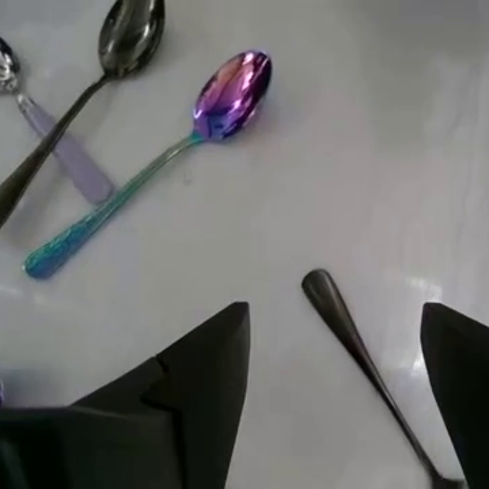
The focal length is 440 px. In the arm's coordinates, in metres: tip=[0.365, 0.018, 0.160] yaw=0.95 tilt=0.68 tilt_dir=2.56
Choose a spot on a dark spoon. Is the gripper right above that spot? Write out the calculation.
Dark spoon: at (366, 360)
Where the gripper would land: (326, 363)
Gap right in the image ≈ 0.022 m
Gap up in the image ≈ 0.001 m
Image right, in the arm's axes = (cos(yaw), sin(yaw)) = (cos(0.95), sin(0.95)) = (0.582, 0.813)
Image up, in the arm's axes = (-sin(yaw), cos(yaw)) = (-0.813, 0.582)
Move = gap right * image right + gap up * image up = 0.022 * (0.582, 0.813) + 0.001 * (-0.813, 0.582) = (0.012, 0.018) m
New position = tip + move = (0.365, 0.018) + (0.012, 0.018) = (0.377, 0.036) m
Distance to move = sqrt(0.012^2 + 0.018^2) = 0.022 m
Lined up (within 0.02 m)? 0.022 >= 0.02, so no
